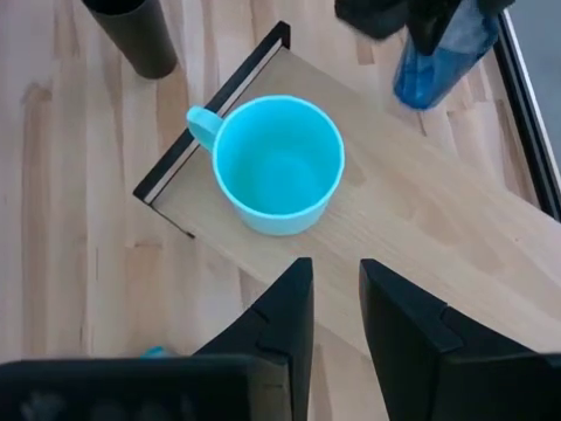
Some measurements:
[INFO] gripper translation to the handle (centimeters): 8.4 left, then 2.1 up, then 17.2 forward
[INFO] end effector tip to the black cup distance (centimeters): 41.8
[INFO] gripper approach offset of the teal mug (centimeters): 21.6
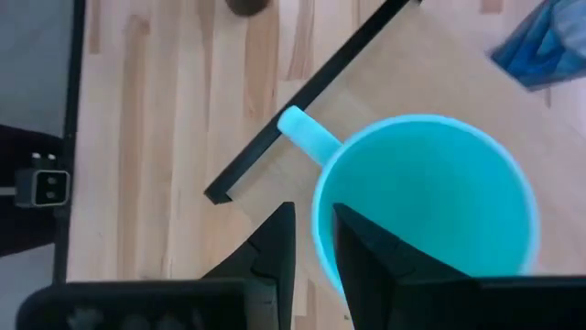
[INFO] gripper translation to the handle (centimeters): 0.5 left, then 2.2 up, then 3.9 forward
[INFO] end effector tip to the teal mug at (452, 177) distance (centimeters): 8.0
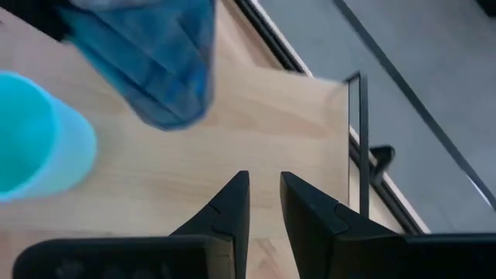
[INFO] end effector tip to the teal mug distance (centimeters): 23.2
